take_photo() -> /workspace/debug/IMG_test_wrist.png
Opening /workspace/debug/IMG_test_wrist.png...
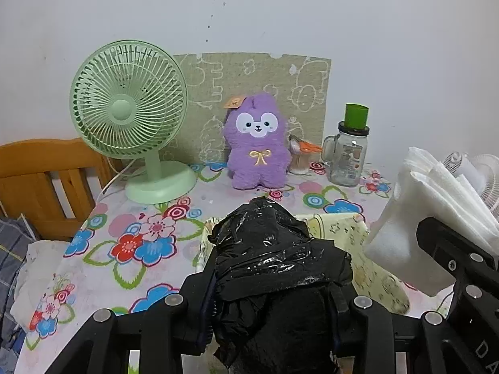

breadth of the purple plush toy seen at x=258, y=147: 13.8 cm
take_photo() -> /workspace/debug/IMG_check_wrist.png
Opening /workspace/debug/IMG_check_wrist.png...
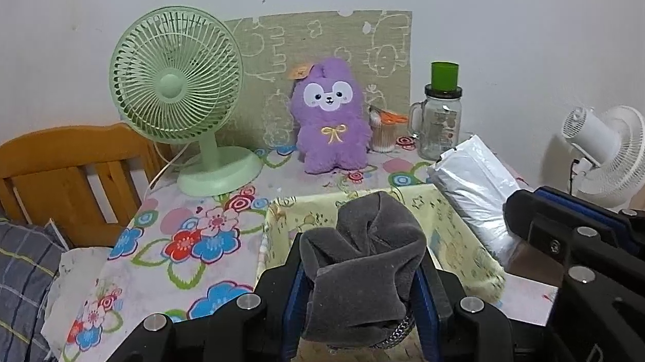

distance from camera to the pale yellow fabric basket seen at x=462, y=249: 28.5 cm
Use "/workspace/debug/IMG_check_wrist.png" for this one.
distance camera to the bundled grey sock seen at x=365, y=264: 9.1 cm
